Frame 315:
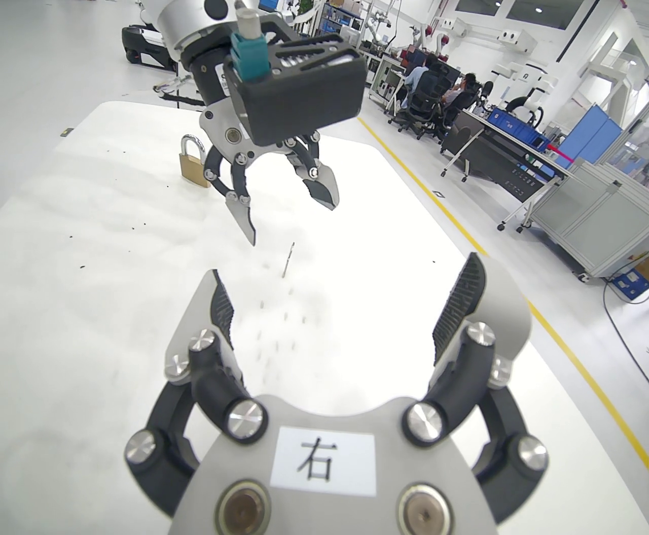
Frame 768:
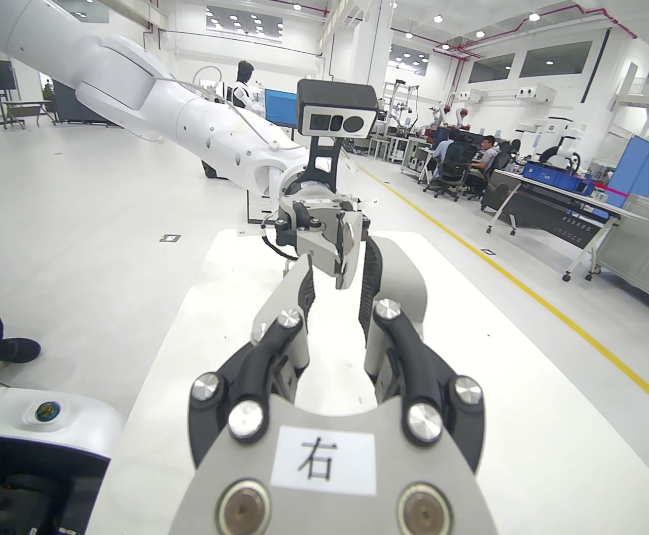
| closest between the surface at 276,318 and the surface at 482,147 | the surface at 276,318 |
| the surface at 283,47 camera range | 5.9 m |
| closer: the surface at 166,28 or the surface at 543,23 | the surface at 543,23 |
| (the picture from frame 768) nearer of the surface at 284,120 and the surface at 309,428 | the surface at 309,428 |
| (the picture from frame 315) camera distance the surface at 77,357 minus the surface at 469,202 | -2.5 m |
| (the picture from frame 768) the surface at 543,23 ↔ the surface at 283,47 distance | 5.8 m |
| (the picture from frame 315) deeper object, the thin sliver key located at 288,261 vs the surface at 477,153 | the surface at 477,153 |
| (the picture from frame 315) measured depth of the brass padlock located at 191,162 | 0.3 m |
